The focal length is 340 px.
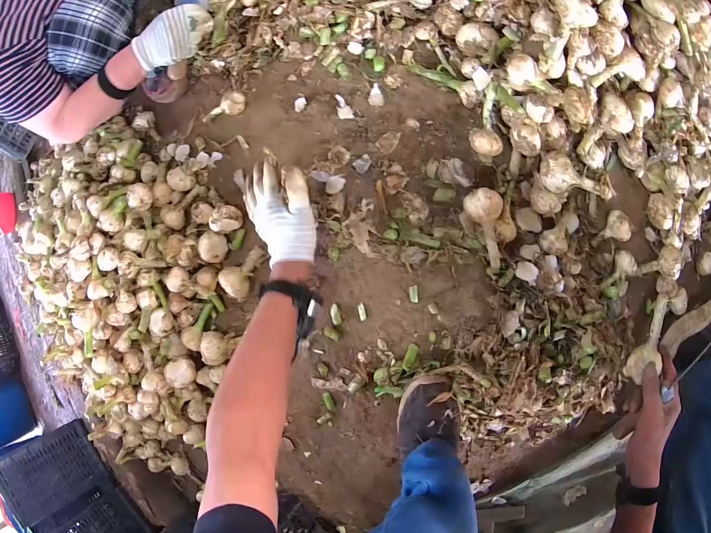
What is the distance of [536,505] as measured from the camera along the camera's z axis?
1.524 ft

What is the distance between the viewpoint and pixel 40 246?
0.530 metres

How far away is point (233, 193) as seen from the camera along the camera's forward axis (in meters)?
0.562

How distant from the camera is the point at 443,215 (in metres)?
0.474

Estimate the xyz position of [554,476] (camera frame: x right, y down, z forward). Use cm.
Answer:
(39.2, 37.6, 45.6)

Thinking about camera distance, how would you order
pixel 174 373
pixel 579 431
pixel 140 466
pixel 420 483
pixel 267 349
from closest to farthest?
pixel 267 349 < pixel 420 483 < pixel 579 431 < pixel 174 373 < pixel 140 466

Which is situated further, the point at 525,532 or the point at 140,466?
the point at 140,466

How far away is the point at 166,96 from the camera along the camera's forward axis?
551 mm

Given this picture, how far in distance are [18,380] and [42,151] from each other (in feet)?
4.958

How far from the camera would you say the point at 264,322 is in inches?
14.52

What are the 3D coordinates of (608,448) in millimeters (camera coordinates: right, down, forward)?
(489, 316, 424)

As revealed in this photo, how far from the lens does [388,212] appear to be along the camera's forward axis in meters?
0.493

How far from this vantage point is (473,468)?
1.659ft

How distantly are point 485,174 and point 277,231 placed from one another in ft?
0.999

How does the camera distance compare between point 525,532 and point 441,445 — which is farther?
point 525,532

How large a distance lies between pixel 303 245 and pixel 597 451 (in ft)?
2.093

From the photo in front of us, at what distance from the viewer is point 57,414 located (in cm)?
90.2

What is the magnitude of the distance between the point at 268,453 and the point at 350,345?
0.854 ft

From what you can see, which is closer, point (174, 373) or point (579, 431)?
point (579, 431)

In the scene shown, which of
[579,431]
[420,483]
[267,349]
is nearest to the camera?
[267,349]

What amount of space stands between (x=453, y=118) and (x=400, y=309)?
0.995ft

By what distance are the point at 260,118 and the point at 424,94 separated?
278 millimetres

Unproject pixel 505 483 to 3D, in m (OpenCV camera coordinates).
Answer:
(0.301, 0.400, 0.497)
